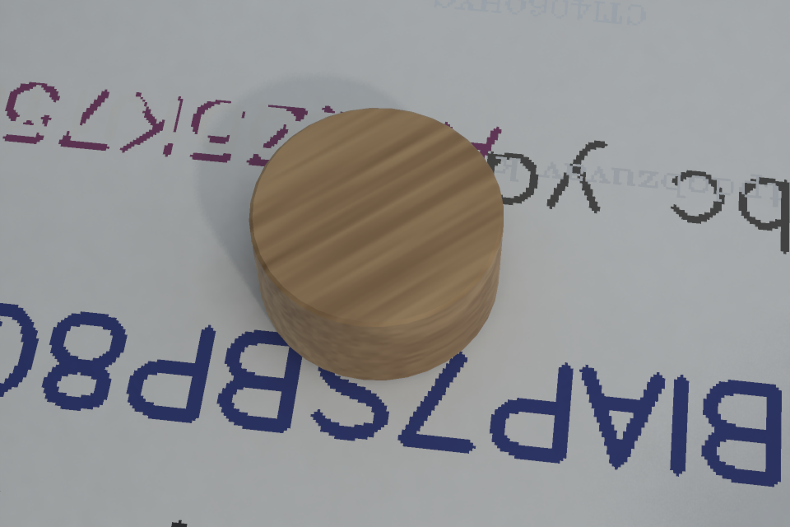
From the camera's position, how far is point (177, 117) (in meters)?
0.405

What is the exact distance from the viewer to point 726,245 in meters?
0.385

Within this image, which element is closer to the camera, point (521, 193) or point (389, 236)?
point (389, 236)

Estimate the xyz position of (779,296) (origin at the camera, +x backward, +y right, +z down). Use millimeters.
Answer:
(-379, 88, 8)

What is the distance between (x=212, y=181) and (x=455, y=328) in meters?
0.075

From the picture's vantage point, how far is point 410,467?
0.359 m

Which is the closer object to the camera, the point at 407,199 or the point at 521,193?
the point at 407,199

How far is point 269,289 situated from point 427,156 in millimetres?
46

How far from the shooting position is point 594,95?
40.6cm

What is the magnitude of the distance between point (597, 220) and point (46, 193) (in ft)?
0.428

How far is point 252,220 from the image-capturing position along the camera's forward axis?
1.174 feet

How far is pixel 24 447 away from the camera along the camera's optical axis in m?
0.363

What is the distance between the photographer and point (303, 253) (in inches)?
13.92

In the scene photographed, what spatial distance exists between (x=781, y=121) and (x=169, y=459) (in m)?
0.167

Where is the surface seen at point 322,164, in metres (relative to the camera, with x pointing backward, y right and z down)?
(-0.365, -0.016, -0.022)

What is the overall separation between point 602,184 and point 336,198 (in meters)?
0.071

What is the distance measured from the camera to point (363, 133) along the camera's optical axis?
14.50 inches

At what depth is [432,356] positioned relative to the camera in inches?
14.34

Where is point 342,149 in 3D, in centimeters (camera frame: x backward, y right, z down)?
(-36.6, -1.2, -2.5)

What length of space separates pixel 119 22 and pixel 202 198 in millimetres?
57
